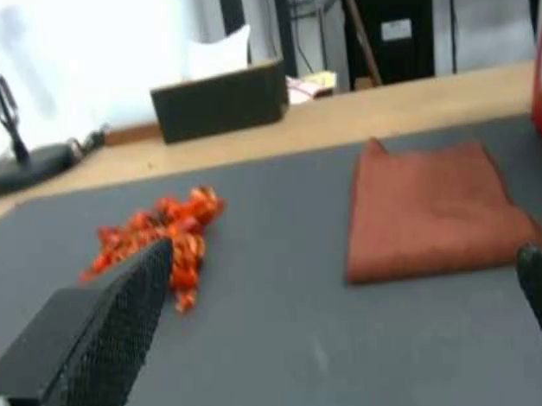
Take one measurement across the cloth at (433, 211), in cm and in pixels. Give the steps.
Physical span ~ 14.2 cm
Edge pixels: (351, 211), (522, 211)
Apparent span = 522 - 351 = 171 px
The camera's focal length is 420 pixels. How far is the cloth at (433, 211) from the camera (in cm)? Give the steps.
Distance = focal length * physical span / apparent span = 420 * 14.2 / 171 = 34.9 cm
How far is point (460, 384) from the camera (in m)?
0.245
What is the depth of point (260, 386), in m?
0.276
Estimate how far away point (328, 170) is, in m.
0.535
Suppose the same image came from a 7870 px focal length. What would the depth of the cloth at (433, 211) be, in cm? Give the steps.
Distance = focal length * physical span / apparent span = 7870 * 14.2 / 171 = 653.5 cm
